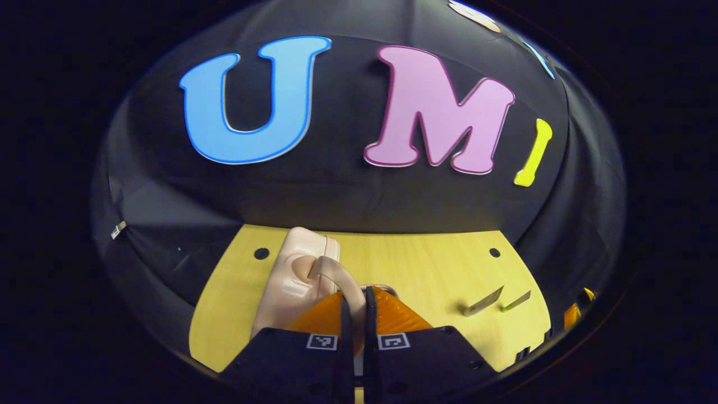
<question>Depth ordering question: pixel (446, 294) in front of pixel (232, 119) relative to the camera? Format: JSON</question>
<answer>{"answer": false}</answer>
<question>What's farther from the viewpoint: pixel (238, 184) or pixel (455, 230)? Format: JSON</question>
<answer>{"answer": "pixel (455, 230)"}</answer>
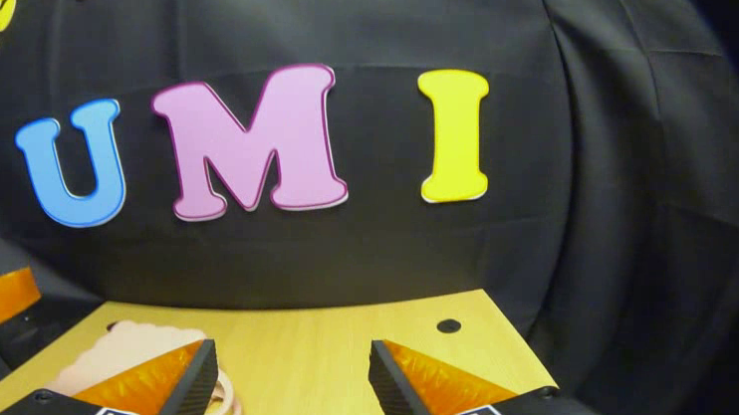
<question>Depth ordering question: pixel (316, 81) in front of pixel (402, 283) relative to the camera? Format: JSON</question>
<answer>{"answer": true}</answer>
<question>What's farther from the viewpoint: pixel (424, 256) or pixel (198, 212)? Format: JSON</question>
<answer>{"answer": "pixel (424, 256)"}</answer>
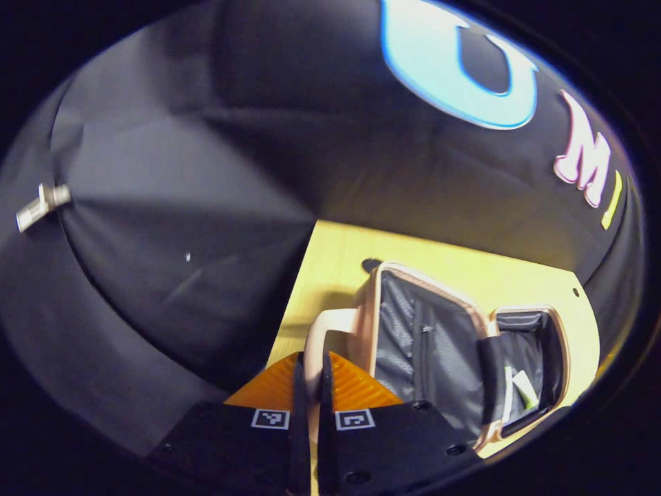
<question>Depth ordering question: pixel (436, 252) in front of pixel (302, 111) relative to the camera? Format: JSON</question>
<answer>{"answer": false}</answer>
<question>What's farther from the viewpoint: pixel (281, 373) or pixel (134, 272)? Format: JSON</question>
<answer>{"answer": "pixel (134, 272)"}</answer>
